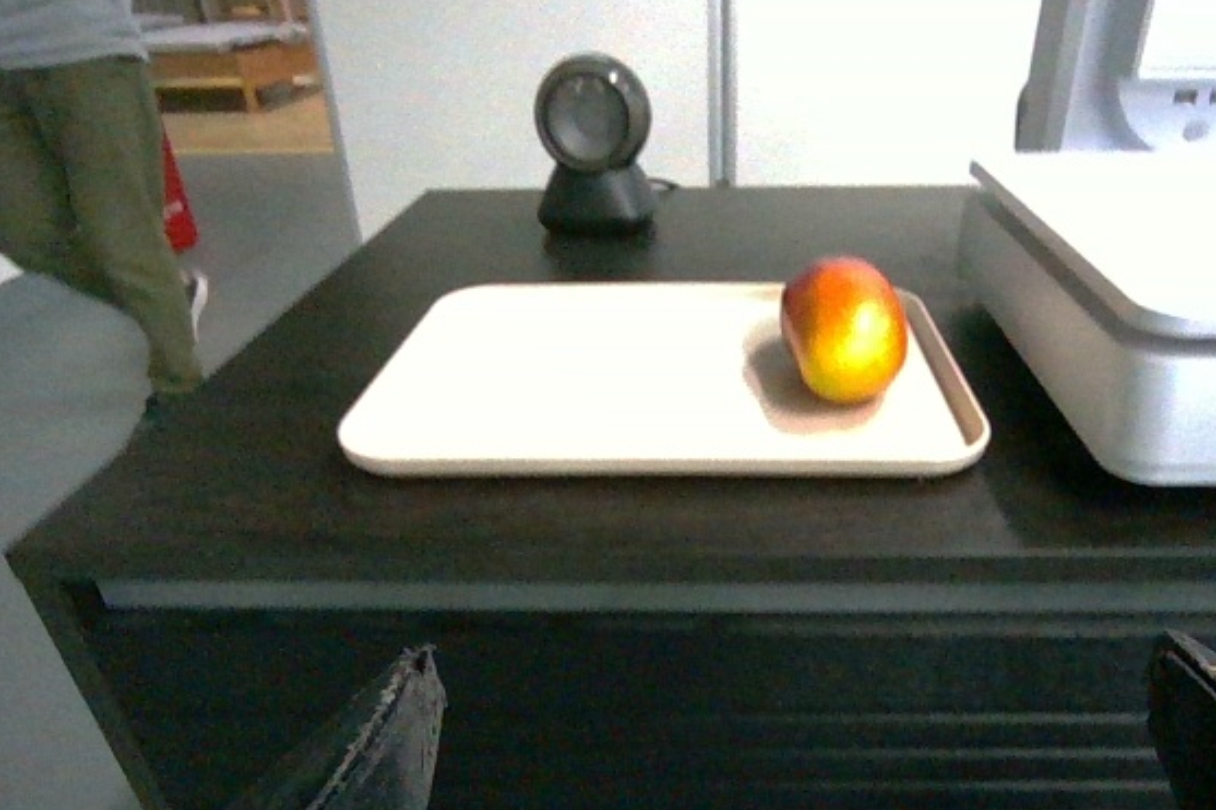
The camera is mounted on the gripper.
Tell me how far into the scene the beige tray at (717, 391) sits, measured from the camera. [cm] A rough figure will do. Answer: 46cm
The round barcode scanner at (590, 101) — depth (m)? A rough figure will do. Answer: 0.68m
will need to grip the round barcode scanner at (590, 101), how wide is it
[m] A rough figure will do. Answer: 0.08m
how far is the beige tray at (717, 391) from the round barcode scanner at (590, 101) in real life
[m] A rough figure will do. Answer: 0.34m
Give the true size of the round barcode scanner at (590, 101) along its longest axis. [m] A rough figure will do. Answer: 0.14m
